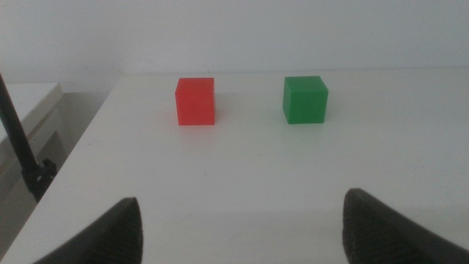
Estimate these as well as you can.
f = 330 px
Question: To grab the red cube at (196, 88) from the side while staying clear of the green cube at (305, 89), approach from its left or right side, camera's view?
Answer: Left.

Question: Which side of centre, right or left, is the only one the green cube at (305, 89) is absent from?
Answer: Left.

